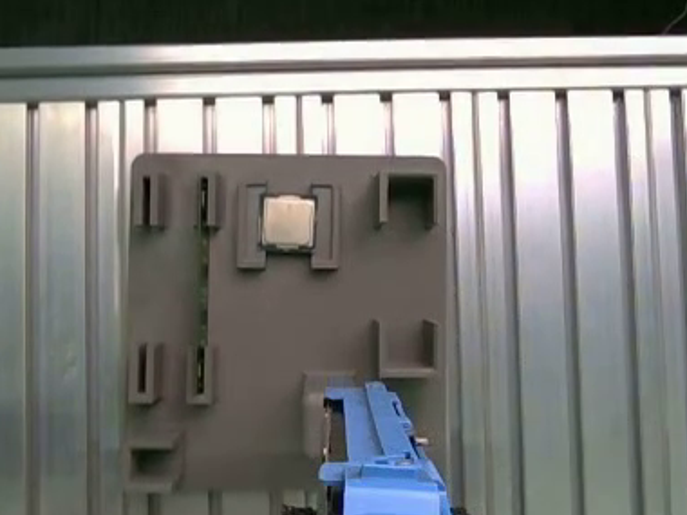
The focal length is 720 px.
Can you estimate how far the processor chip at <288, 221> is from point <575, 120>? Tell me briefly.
Roughly 20.7 centimetres in a straight line.
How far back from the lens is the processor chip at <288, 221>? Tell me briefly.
Roughly 45.3 centimetres from the viewpoint.
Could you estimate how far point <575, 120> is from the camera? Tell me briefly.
I'd say 48.2 centimetres.
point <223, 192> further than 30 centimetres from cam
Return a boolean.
true
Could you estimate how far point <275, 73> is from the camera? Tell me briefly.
Roughly 47.8 centimetres from the viewpoint.
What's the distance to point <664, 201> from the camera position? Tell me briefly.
Depth: 48.3 centimetres.
